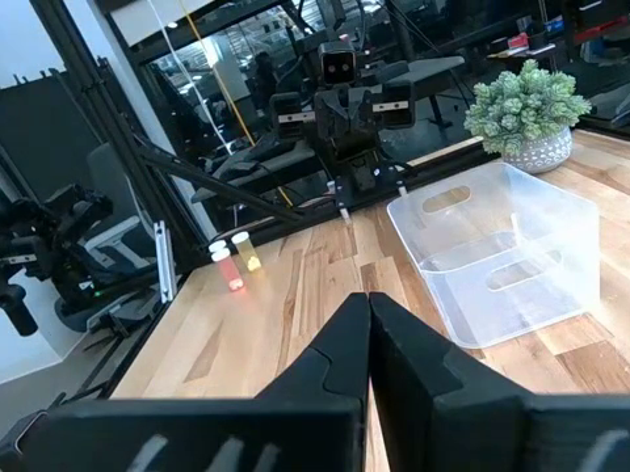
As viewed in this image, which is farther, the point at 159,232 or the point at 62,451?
the point at 159,232

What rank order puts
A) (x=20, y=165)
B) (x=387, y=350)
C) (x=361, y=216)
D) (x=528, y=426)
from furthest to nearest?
1. (x=20, y=165)
2. (x=361, y=216)
3. (x=387, y=350)
4. (x=528, y=426)

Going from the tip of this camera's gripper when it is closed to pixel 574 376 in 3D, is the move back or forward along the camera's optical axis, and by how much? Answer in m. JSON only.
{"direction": "forward", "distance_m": 0.166}

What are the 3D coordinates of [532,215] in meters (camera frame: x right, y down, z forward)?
(0.213, -0.020, 0.406)

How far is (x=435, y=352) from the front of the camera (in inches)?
2.77

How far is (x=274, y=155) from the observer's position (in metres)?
1.21

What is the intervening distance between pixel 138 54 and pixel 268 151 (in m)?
2.97

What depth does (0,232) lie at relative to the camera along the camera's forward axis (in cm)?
74.8

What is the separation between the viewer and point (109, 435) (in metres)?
0.04

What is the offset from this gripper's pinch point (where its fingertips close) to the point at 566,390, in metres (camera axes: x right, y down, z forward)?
(0.149, 0.082, 0.160)

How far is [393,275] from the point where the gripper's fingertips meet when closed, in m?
0.39

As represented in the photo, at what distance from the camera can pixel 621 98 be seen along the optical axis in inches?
121.98

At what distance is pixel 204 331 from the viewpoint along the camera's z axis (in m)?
0.55

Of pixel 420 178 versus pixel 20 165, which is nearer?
pixel 420 178

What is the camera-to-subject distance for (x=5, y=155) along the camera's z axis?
2.61m

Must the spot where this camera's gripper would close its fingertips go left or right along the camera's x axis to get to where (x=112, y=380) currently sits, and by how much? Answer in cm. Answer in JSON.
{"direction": "left", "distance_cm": 26.2}

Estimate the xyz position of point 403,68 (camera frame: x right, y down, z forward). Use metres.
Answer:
(0.245, -0.461, 1.157)

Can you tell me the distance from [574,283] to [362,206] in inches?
17.41

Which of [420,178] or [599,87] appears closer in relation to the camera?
[420,178]

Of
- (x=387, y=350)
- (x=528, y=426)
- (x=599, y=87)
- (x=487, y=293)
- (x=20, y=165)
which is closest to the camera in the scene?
(x=528, y=426)

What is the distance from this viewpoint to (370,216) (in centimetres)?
69.2

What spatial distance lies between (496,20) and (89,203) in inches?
139.85

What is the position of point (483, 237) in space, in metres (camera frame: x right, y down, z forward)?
(0.192, 0.002, 0.474)

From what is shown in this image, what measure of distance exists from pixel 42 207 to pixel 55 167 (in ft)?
7.68

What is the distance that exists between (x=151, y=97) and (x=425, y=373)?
394.2 cm

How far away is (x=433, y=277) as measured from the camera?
30.6 cm

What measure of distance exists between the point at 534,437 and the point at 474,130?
627 millimetres
